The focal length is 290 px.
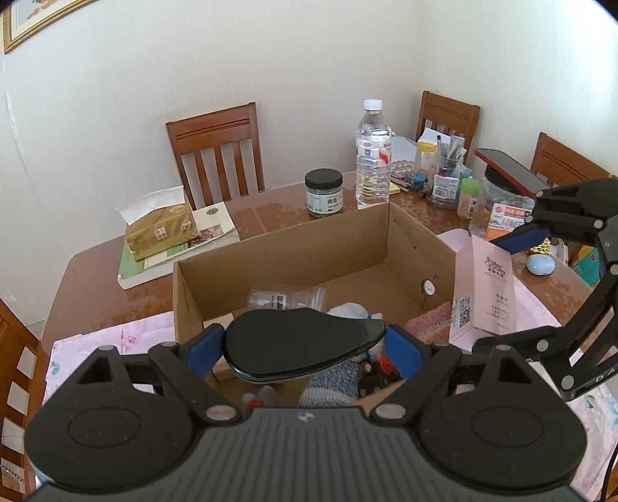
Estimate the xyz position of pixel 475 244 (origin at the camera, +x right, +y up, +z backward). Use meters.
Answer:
(0.119, 0.010, -0.176)

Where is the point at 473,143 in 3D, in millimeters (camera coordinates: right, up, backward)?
(791, 547, -1107)

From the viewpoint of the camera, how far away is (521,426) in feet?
0.135

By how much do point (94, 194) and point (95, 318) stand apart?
0.982 meters

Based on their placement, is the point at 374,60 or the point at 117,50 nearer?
the point at 117,50

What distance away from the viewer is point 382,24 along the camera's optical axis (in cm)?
102.0

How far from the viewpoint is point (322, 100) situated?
119.3 cm

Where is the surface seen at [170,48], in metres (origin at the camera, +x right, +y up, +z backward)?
(-0.541, 0.850, -0.828)

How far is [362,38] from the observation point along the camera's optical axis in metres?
1.050

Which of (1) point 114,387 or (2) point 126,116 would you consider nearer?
(1) point 114,387

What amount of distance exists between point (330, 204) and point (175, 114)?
0.910 m

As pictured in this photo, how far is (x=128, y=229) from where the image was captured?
1.440 feet

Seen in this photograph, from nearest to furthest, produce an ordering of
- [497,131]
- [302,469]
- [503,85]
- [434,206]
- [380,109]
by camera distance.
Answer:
[302,469] → [380,109] → [434,206] → [503,85] → [497,131]

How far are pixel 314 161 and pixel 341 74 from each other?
460 millimetres

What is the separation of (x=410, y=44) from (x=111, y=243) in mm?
1580

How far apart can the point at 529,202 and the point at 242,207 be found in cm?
56.1

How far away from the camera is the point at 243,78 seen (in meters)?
1.019

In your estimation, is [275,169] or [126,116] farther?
[275,169]

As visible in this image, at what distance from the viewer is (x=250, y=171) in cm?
123.4

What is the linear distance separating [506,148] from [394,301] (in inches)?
42.01

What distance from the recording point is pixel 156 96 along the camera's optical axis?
3.037ft

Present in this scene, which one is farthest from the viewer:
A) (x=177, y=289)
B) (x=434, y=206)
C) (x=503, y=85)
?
(x=503, y=85)

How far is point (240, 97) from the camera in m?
1.067
